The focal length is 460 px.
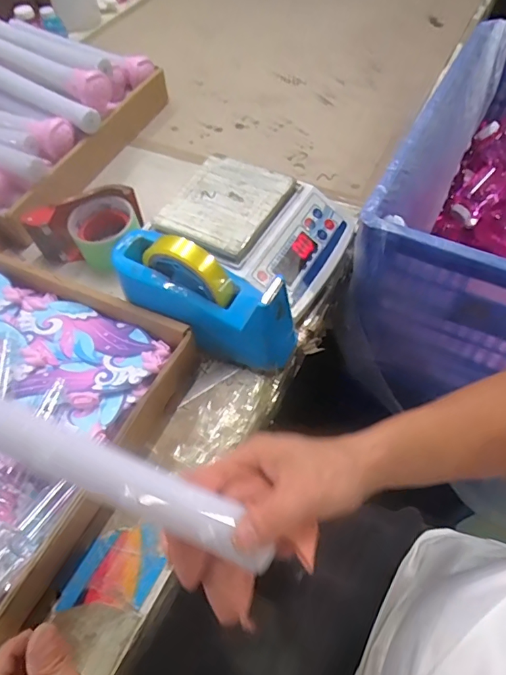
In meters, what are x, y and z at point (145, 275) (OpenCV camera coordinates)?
(-0.112, -0.064, 0.478)

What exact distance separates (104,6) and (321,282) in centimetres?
94.2

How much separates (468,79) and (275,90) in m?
0.322

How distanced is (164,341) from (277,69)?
2.035 feet

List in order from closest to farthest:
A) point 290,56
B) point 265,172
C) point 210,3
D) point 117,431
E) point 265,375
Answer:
1. point 117,431
2. point 265,375
3. point 265,172
4. point 290,56
5. point 210,3

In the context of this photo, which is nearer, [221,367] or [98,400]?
[98,400]

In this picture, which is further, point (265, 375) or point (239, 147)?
point (239, 147)

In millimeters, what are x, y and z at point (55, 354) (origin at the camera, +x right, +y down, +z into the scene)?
(-209, 18, 485)

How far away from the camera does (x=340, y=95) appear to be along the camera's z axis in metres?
0.801

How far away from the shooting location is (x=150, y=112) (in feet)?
2.597

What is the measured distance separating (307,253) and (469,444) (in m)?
0.299

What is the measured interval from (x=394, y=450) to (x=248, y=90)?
722 mm

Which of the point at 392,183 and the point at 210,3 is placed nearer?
the point at 392,183

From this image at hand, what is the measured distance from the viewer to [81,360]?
0.477m

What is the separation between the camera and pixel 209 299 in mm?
467

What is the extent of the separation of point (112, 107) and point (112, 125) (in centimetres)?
8.1

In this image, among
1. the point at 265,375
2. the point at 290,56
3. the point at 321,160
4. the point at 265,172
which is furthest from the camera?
the point at 290,56

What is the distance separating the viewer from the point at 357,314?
62.4 centimetres

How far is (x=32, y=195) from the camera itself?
0.640 meters

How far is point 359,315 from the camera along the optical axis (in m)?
0.624

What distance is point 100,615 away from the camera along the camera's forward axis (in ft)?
1.265

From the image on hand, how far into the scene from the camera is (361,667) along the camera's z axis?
0.397 meters

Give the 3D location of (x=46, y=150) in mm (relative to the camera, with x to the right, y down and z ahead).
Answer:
(-299, -271, 668)
